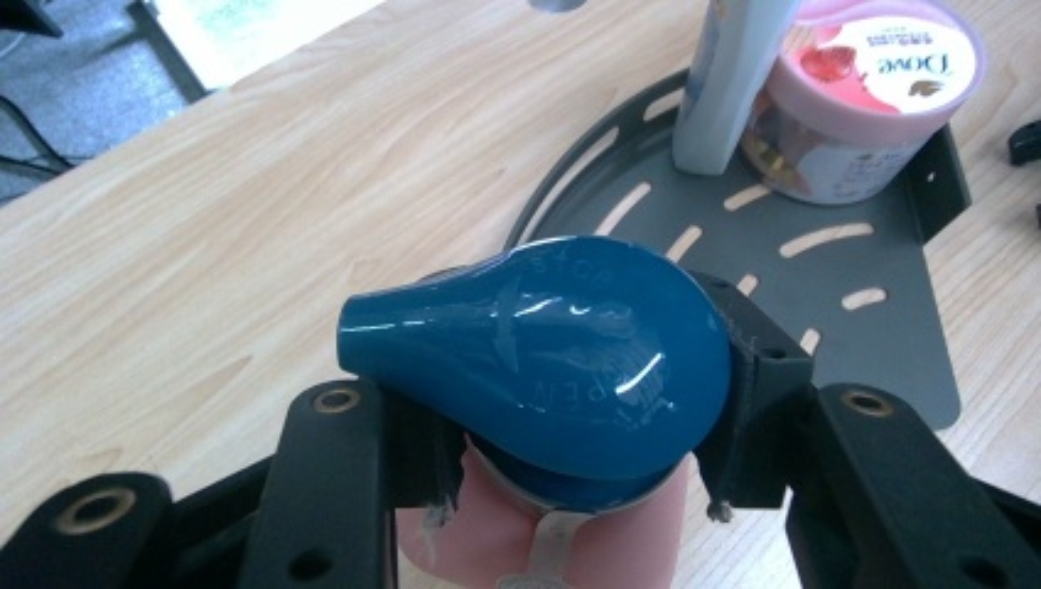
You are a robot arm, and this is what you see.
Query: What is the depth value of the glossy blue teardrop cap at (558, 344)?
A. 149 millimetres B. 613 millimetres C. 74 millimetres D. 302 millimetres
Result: C. 74 millimetres
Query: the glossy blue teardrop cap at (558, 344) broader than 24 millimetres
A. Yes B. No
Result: A. Yes
